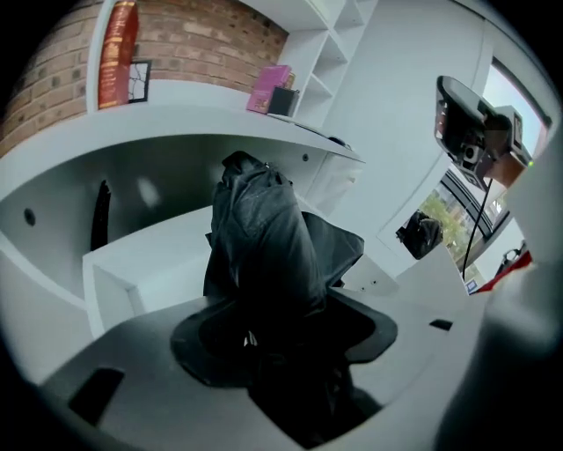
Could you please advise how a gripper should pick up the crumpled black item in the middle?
Pinch a fold gently and lift slowly.

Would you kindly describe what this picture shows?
A wide-angle view shows a gripper in front of a crumpled black item, with white shelving holding a few books, a brick wall behind and a window on the right.

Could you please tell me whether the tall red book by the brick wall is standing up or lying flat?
The tall red book is standing upright.

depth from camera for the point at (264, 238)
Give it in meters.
0.091

